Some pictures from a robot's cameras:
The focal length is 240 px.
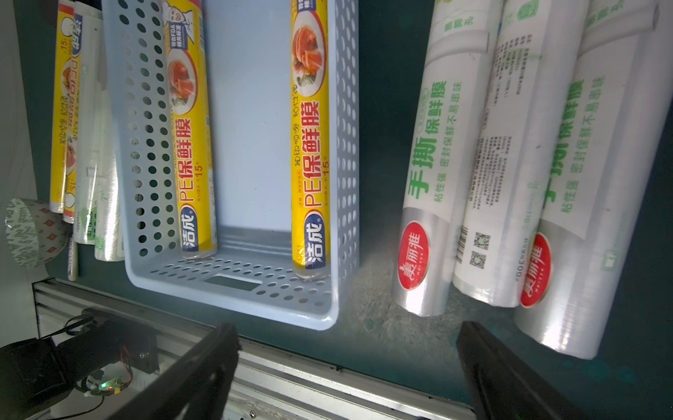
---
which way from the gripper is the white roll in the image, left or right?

right

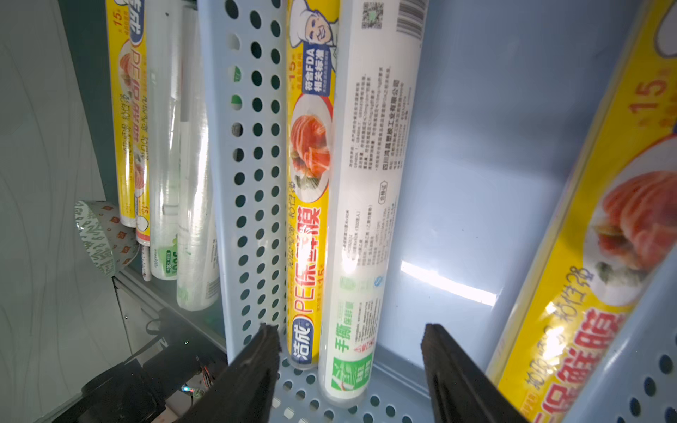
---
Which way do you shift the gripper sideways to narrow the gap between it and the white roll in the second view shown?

left

